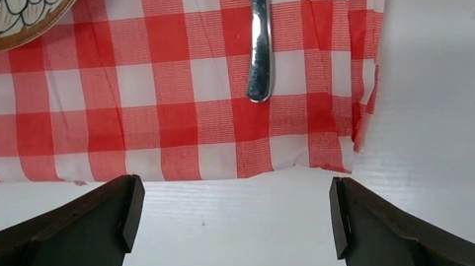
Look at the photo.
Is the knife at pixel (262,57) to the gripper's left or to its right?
Right.
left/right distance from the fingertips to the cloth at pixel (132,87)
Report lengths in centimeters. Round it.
8 centimeters to the left.
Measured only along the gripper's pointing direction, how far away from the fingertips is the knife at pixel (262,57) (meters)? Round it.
0.14 meters.
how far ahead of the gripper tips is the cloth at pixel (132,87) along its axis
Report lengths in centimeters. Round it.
13 centimeters.
